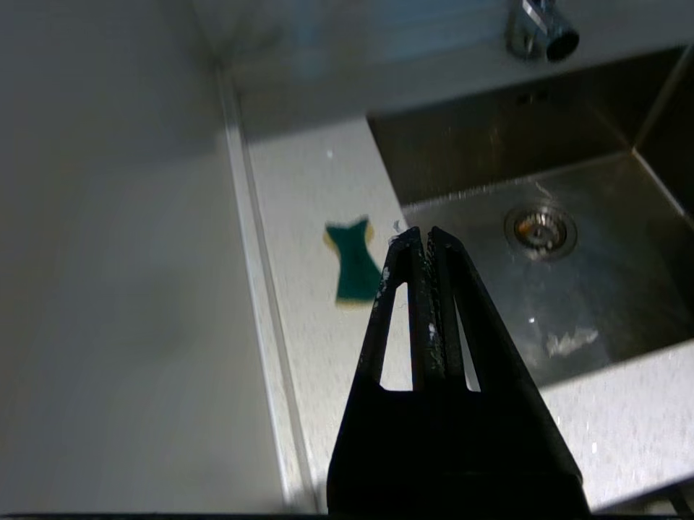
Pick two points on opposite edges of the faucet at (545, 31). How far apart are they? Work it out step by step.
Real span ≈ 9.1 cm
Edge pixels: (507, 31), (575, 31)
Span in pixels = 575 - 507 = 68 px
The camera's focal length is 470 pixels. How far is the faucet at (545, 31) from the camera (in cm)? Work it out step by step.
Distance = focal length × real span / span in pixels = 470 × 9.1 / 68 = 62.9 cm
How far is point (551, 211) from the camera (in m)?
0.773
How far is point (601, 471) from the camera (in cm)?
38.4
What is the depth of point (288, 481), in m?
0.370
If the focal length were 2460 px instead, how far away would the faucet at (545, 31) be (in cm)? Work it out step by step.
Distance = focal length × real span / span in pixels = 2460 × 9.1 / 68 = 329.2 cm
